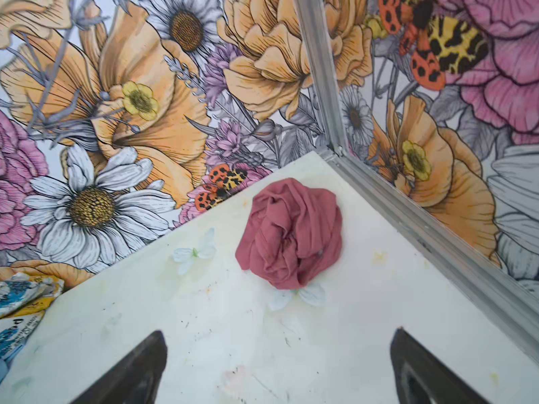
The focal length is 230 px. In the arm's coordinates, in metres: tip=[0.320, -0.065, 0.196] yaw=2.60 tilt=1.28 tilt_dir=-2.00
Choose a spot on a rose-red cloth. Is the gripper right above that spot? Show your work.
Rose-red cloth: pixel (289, 234)
Going straight down, the gripper lands: below the picture
Error right in the picture ≈ -0.036 m
Error up in the picture ≈ 0.187 m
Picture right, in the arm's axes = (cos(yaw), sin(yaw)) = (cos(2.60), sin(2.60)) = (-0.857, 0.516)
Picture up, in the arm's axes = (-sin(yaw), cos(yaw)) = (-0.516, -0.857)
Move = error right × picture right + error up × picture up = -0.036 × (-0.857, 0.516) + 0.187 × (-0.516, -0.857) = (-0.066, -0.179) m
Target = tip + move = (0.320, -0.065) + (-0.066, -0.179) = (0.254, -0.244) m
Length of the move = √((-0.066)² + (-0.179)²) = 0.191 m
Lined up (within 0.02 m)? 0.191 ≥ 0.02, so no
